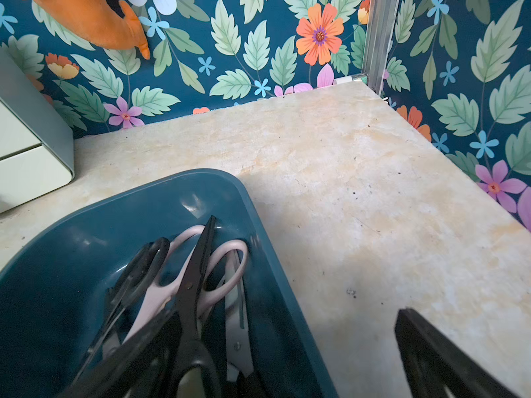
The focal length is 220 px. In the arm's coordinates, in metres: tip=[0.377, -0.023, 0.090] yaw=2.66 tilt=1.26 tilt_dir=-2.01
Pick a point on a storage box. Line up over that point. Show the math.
Storage box: at (34, 310)
Spot straight below the gripper: (288, 334)
Error right in the picture ≈ -0.171 m
Error up in the picture ≈ 0.021 m
Picture right, in the arm's axes = (cos(yaw), sin(yaw)) = (cos(2.66), sin(2.66)) = (-0.886, 0.463)
Picture up, in the arm's axes = (-sin(yaw), cos(yaw)) = (-0.463, -0.886)
Move = error right × picture right + error up × picture up = -0.171 × (-0.886, 0.463) + 0.021 × (-0.463, -0.886) = (0.142, -0.098) m
New position = tip + move = (0.377, -0.023) + (0.142, -0.098) = (0.519, -0.121) m
Distance to move = √(0.142² + (-0.098)²) = 0.173 m
Already lined up (within 0.02 m)? 0.173 ≥ 0.02, so no
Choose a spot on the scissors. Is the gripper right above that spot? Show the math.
Scissors: at (190, 292)
Spot straight below the gripper: (288, 334)
Error right in the picture ≈ -0.069 m
Error up in the picture ≈ 0.032 m
Picture right, in the arm's axes = (cos(yaw), sin(yaw)) = (cos(2.66), sin(2.66)) = (-0.886, 0.463)
Picture up, in the arm's axes = (-sin(yaw), cos(yaw)) = (-0.463, -0.886)
Move = error right × picture right + error up × picture up = -0.069 × (-0.886, 0.463) + 0.032 × (-0.463, -0.886) = (0.046, -0.060) m
New position = tip + move = (0.377, -0.023) + (0.046, -0.060) = (0.423, -0.083) m
Distance to move = √(0.046² + (-0.060)²) = 0.076 m
Lined up (within 0.02 m)? 0.076 ≥ 0.02, so no
